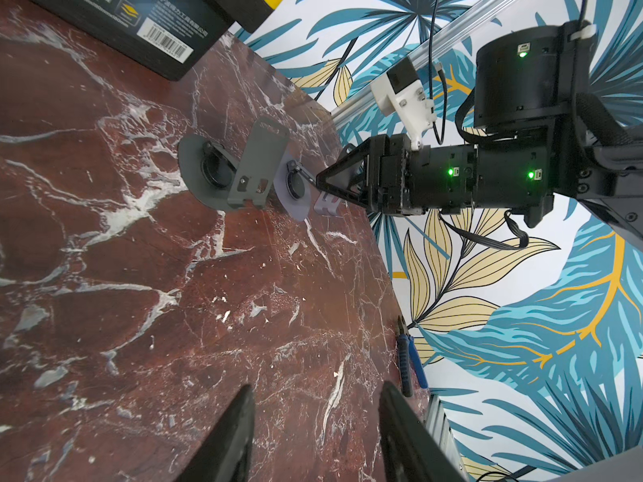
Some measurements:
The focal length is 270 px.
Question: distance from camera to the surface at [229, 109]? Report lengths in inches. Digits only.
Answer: 14.1

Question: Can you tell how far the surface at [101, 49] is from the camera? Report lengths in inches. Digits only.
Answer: 9.1

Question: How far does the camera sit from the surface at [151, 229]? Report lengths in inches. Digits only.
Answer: 8.5

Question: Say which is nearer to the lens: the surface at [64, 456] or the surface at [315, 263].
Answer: surface at [64, 456]

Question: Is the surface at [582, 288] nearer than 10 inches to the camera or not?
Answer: no

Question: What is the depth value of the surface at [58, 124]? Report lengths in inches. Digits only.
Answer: 7.3

